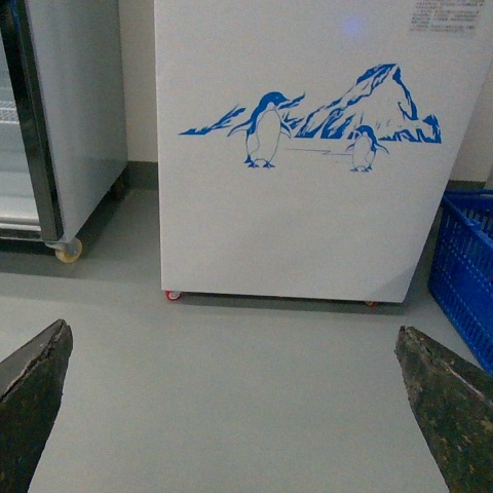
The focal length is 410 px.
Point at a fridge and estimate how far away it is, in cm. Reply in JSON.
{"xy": [300, 154], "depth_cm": 67.3}
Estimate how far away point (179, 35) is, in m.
0.59
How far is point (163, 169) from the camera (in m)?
0.70
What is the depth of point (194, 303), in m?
0.89
